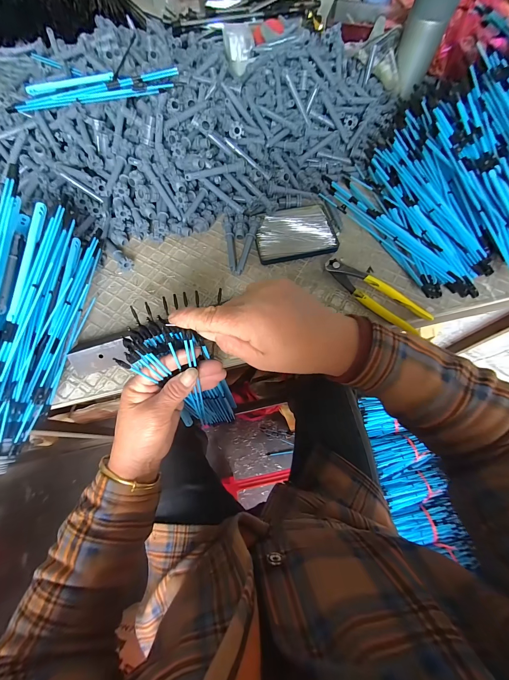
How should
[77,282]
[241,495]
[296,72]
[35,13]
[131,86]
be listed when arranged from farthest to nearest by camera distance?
[241,495]
[35,13]
[296,72]
[131,86]
[77,282]

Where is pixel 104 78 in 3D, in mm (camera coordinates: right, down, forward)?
(-237, -412, 427)

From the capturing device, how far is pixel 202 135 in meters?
0.43

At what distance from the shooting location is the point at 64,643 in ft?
0.76

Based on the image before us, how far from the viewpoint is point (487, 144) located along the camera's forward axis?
371 millimetres

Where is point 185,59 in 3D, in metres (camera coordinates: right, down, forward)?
(-0.136, -0.550, 0.532)

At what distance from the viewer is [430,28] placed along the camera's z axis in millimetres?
446

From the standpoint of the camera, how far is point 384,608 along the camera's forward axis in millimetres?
175

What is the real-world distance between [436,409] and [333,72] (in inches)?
24.51

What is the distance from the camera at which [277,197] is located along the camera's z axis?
455mm

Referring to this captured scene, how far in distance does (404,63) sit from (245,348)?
648mm

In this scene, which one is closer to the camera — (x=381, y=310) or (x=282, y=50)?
(x=381, y=310)

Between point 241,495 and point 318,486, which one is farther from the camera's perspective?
point 241,495

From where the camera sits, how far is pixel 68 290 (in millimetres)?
365

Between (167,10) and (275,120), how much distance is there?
0.61 m

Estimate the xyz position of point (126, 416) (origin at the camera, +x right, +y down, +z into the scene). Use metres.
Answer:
(-0.121, 0.073, 0.257)

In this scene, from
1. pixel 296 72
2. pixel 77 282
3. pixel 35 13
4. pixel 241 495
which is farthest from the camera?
pixel 241 495

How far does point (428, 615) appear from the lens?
0.534ft

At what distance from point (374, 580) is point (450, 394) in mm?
150

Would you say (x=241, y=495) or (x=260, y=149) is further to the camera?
(x=241, y=495)

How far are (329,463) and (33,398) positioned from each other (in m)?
0.44

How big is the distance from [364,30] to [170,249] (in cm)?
61.3

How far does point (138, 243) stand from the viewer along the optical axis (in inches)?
17.50
